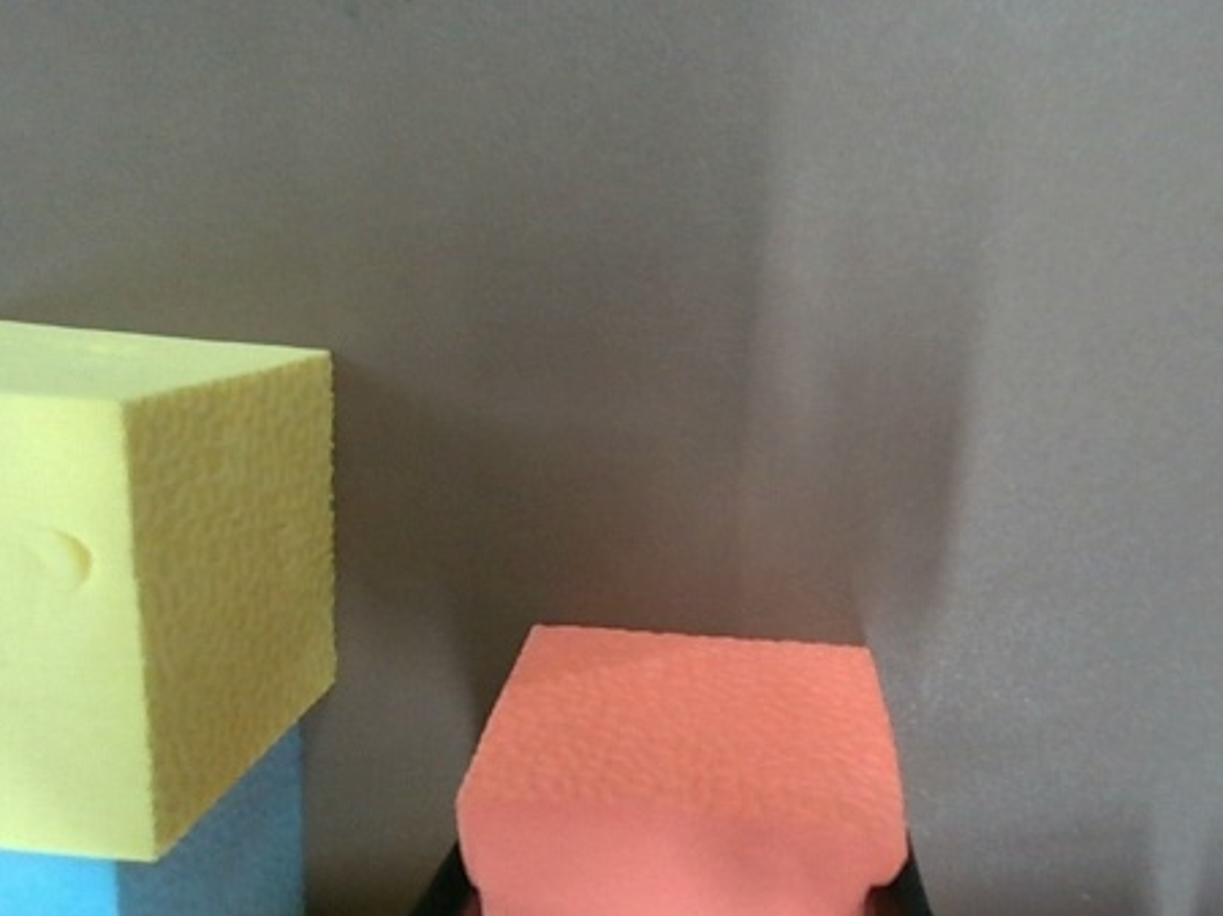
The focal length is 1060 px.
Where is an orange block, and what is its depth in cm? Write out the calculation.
Location: (683, 803)
Edge pixels: (482, 892), (868, 892)
Size in the image = 868 - 482 = 386 px
True size ~ 4.7 cm
Distance = focal length * true size / size in the image = 1060 * 4.7 / 386 = 12.9 cm
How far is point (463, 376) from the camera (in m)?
0.17
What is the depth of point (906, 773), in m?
0.19
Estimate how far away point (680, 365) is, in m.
0.17
